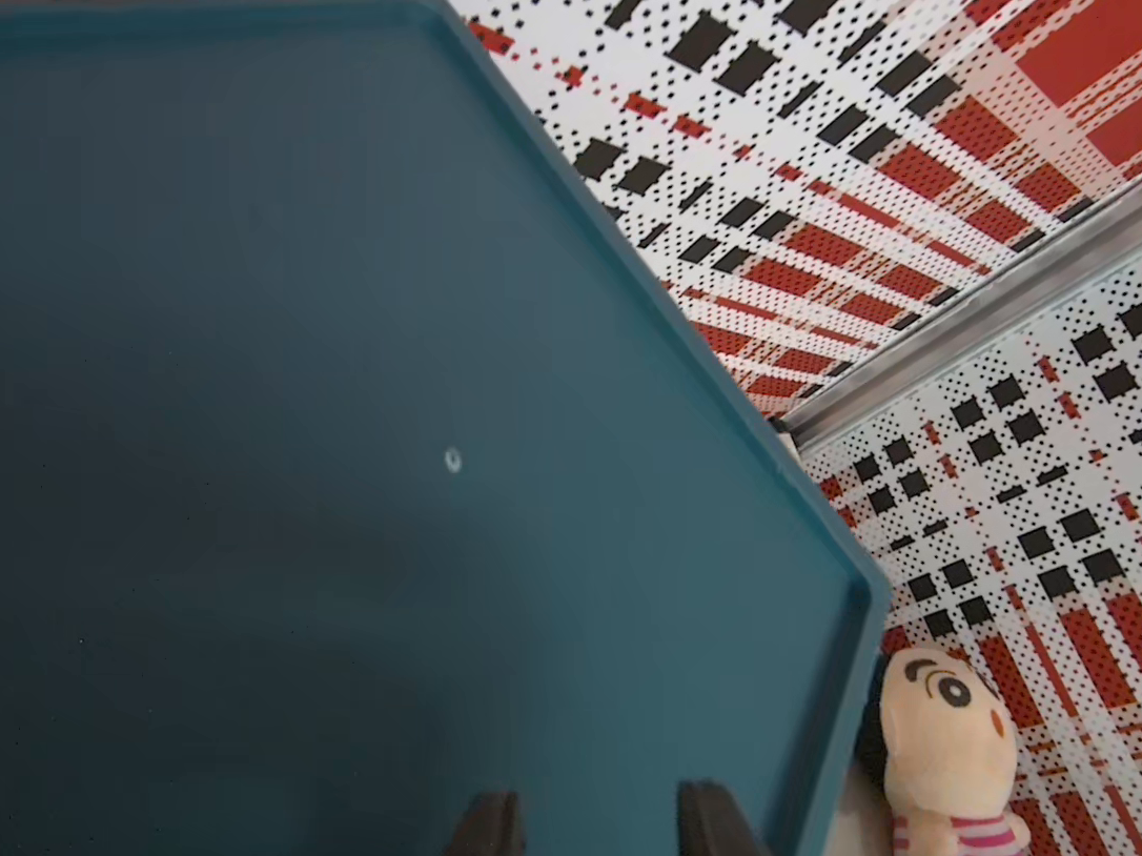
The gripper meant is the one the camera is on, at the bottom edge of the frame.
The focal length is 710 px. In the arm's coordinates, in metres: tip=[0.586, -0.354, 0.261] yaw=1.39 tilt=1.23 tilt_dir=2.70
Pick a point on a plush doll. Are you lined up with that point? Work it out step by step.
Plush doll: pixel (951, 807)
Going straight down, the gripper lands at: (484, 854)
Error right in the picture ≈ 0.407 m
Error up in the picture ≈ 0.081 m
Picture right, in the arm's axes = (cos(yaw), sin(yaw)) = (cos(1.39), sin(1.39)) = (0.180, 0.984)
Picture up, in the arm's axes = (-sin(yaw), cos(yaw)) = (-0.984, 0.180)
Move = error right × picture right + error up × picture up = 0.407 × (0.180, 0.984) + 0.081 × (-0.984, 0.180) = (-0.006, 0.415) m
Target = tip + move = (0.586, -0.354) + (-0.006, 0.415) = (0.580, 0.061) m
Length of the move = √((-0.006)² + 0.415²) = 0.415 m
Lined up (within 0.02 m)? 0.415 ≥ 0.02, so no
